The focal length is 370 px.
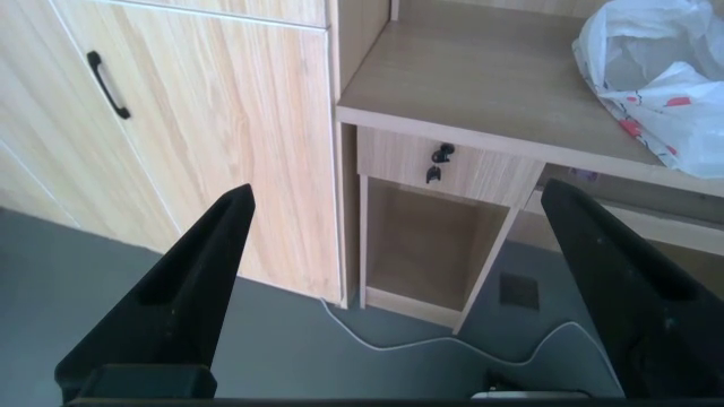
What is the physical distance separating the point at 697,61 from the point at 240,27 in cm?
72.4

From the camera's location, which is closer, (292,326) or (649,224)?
(649,224)

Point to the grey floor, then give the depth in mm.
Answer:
(283,351), 999 mm

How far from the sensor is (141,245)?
3.935ft

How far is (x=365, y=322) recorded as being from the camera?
1.045 meters

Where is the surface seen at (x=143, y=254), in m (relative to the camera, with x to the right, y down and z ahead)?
(-0.713, 0.139, 1.190)

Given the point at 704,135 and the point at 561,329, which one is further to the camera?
the point at 561,329

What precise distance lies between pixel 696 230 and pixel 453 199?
0.656 m

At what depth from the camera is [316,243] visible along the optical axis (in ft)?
2.710

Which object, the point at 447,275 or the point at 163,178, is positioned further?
the point at 447,275

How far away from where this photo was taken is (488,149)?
54.1cm

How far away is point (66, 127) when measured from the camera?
2.618 feet

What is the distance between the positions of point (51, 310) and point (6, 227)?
43.1 cm

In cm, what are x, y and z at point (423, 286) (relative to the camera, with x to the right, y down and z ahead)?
(16.2, 19.9, 98.6)

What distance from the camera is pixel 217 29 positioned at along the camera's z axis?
51.0cm

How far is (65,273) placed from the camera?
1.153 metres

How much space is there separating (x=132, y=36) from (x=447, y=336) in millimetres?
963

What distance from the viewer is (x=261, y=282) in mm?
1048
